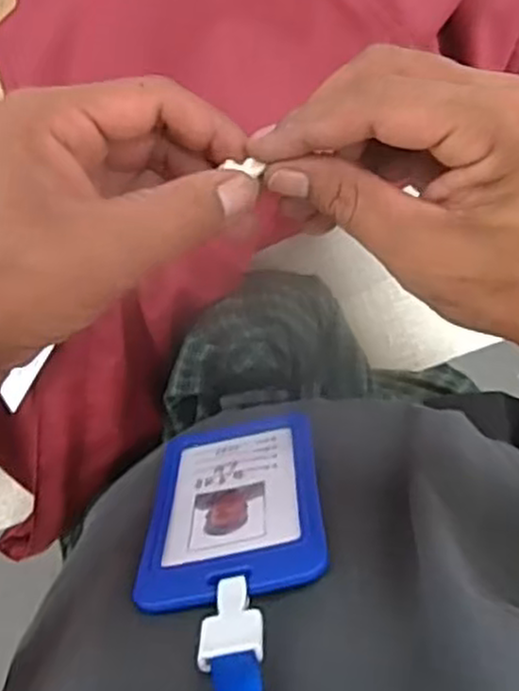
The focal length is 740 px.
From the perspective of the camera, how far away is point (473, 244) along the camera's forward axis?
226 millimetres

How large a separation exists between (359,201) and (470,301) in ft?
0.156

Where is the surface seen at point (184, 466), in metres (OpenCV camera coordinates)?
(-0.034, 0.052, 0.348)

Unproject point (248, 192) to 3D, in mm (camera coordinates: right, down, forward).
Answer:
(-4, -54, 250)

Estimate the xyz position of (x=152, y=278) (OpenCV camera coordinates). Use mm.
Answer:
(-58, -39, 401)

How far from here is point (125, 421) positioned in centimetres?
46.3

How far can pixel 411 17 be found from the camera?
14.20 inches

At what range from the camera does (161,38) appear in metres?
0.381

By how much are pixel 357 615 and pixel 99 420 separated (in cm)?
22.4

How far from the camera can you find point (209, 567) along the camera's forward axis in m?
0.281

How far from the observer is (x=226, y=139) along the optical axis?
0.822ft

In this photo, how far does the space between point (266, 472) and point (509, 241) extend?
0.513ft

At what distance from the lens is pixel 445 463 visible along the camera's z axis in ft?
1.035

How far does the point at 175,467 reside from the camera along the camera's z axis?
34.8 centimetres

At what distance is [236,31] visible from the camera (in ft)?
1.241

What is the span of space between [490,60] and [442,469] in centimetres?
23.5

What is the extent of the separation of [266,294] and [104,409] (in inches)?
4.47
